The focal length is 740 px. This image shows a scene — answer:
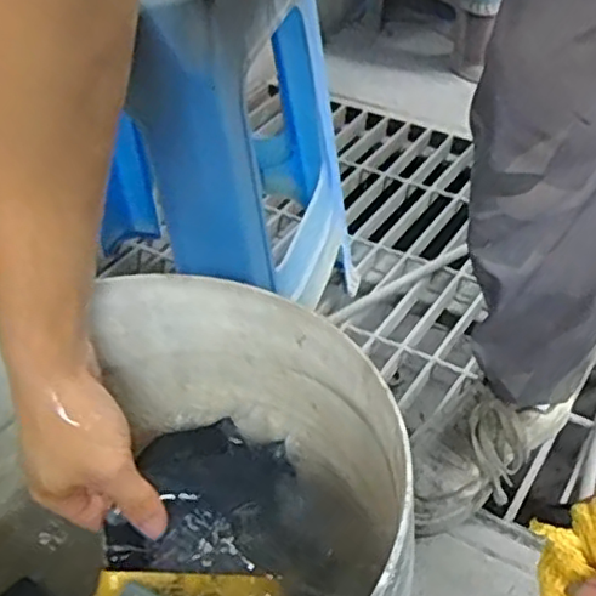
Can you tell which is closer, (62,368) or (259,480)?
(62,368)

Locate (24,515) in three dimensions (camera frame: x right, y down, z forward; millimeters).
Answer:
(-185, 149, 500)

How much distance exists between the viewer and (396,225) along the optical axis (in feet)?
3.861

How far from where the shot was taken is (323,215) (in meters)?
0.867

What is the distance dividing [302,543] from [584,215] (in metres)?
0.305

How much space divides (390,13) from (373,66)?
16.2cm

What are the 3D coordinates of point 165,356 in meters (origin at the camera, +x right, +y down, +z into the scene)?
(-0.088, 0.041, 0.504)

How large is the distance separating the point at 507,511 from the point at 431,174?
0.677 meters

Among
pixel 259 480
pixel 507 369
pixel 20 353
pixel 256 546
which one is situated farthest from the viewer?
pixel 507 369

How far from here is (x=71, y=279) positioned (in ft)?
1.314

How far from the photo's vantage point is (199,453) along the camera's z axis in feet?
1.692

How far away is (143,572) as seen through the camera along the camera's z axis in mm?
440

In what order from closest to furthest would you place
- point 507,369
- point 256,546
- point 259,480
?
point 256,546, point 259,480, point 507,369

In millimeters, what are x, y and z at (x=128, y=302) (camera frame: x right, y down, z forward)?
(-107, 6, 484)

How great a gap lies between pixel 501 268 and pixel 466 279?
46.0 cm

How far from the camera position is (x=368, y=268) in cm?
109.4

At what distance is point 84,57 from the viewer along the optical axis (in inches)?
14.57

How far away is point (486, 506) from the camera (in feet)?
2.463

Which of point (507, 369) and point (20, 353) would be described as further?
point (507, 369)

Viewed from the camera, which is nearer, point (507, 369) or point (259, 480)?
point (259, 480)

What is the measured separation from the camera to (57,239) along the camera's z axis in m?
0.391

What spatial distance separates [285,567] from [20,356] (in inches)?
7.90

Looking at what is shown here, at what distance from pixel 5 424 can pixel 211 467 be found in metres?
0.135
